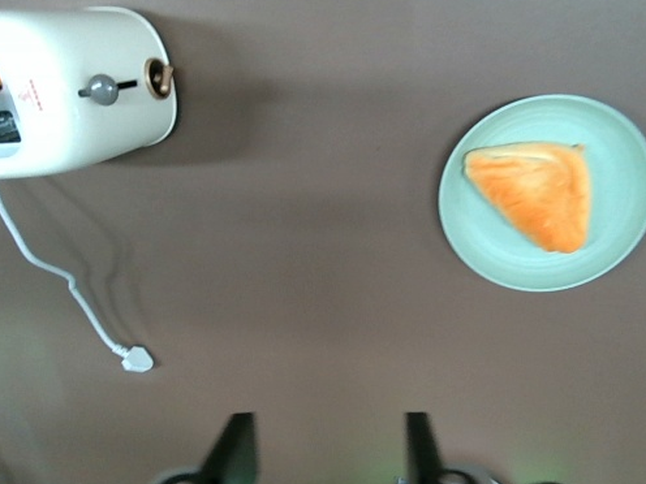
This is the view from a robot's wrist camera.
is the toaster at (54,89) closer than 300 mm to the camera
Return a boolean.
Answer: False
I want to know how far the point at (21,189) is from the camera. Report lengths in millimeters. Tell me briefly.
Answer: Looking through the camera, the point at (21,189) is about 655 mm away.
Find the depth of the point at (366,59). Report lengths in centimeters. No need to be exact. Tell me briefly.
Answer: From the viewpoint of this photo, the point at (366,59) is 48 cm away.
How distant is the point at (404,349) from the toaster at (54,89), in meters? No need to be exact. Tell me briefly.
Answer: The real-world distance between the toaster at (54,89) and the point at (404,349) is approximately 0.44 m.
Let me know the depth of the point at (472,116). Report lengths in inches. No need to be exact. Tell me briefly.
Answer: From the viewpoint of this photo, the point at (472,116) is 19 in away.
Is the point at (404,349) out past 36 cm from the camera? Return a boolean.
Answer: True
